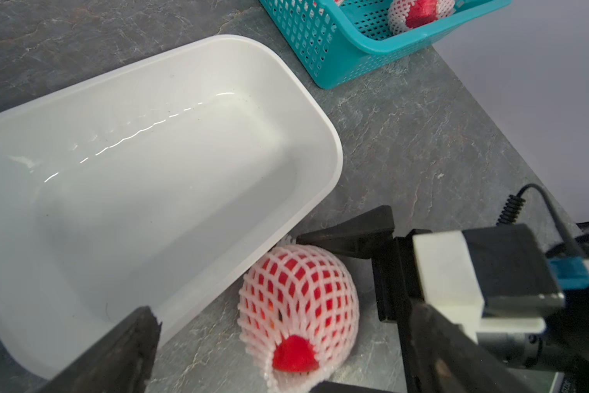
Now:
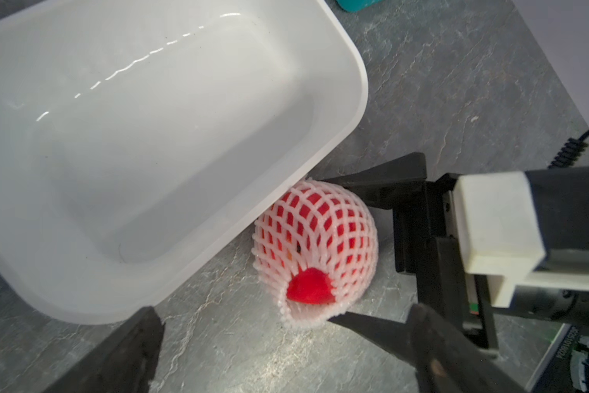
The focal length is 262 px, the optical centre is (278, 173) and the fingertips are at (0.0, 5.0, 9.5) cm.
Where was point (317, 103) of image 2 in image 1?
[300, 167]
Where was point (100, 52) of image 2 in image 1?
[109, 123]
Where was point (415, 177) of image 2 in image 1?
[385, 228]
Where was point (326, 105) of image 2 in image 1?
[308, 169]
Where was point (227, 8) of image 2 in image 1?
[222, 88]
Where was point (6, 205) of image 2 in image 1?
[7, 261]
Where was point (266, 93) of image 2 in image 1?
[255, 158]
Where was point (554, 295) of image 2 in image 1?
[521, 341]
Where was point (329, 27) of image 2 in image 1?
[307, 105]
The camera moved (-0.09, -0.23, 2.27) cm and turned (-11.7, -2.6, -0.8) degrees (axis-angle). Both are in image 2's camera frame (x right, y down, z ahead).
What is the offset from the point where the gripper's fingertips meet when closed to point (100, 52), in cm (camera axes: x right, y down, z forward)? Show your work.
In image 1: (109, 123)
Lens distortion: small
With the camera's turn undone = (109, 123) rotated by (11.7, 2.6, 0.8) degrees = (117, 64)
Parallax in x = 117 - 100 = 17 px
Pixels from centre = 117 - 278 = -161 px
Depth = (focal length · move right - pixels from centre · move ahead) / parallax = (262 · (-0.09) - (-161) · 2.27) / 17 = (-23.58 - (-365.47)) / 17 = 341.89 / 17 = 20.1 cm
Right of the camera ≈ -13.7 cm
Down from the camera ≈ -8.7 cm
Offset = (right, down, depth) - fingertips = (-13.7, -8.7, 20.1) - (0.0, 5.0, 9.5) = (-13.7, -13.7, 10.6) cm
Is that point where the fingertips would close? no
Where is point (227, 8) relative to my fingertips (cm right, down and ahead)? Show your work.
In image 1: (222, 88)
Lens distortion: small, but non-square pixels can throw off triangulation
Depth by eye ≈ 23.3 cm
Right of the camera ≈ -4.6 cm
Down from the camera ≈ -13.8 cm
Offset = (right, down, depth) - fingertips = (-4.6, -13.8, 23.3) - (0.0, 5.0, 9.5) = (-4.6, -18.8, 13.8) cm
Is that point where the fingertips would close? no
